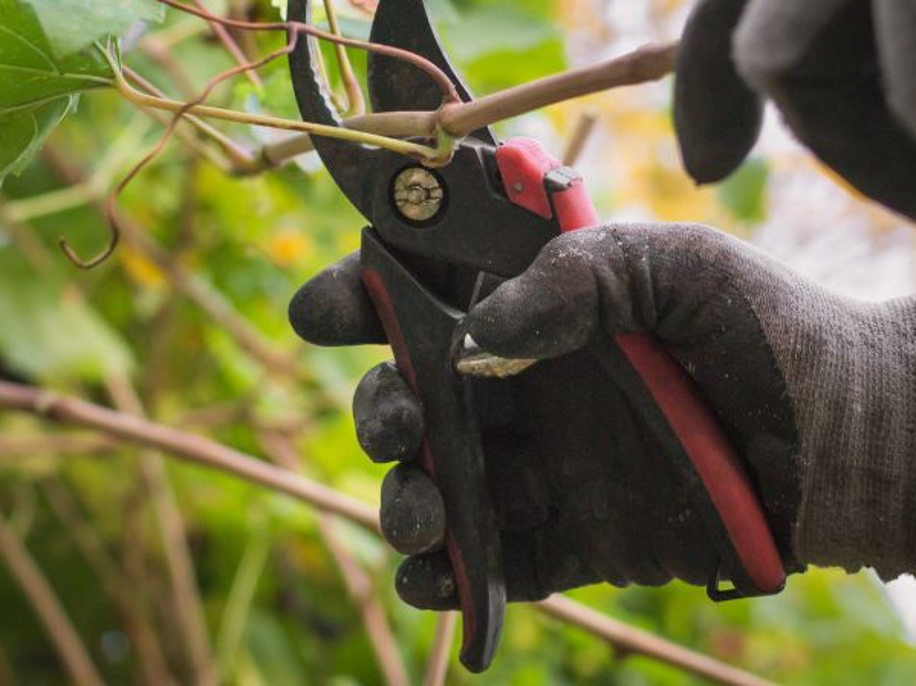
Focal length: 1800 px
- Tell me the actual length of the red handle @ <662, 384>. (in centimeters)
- Approximately 14.0 centimetres
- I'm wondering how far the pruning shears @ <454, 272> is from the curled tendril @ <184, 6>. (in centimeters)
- Approximately 11.3 centimetres
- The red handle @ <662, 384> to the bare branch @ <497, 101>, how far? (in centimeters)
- Approximately 9.3 centimetres
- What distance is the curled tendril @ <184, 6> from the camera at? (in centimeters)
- Approximately 48.0 centimetres
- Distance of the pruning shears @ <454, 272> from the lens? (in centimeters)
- Approximately 52.3 centimetres
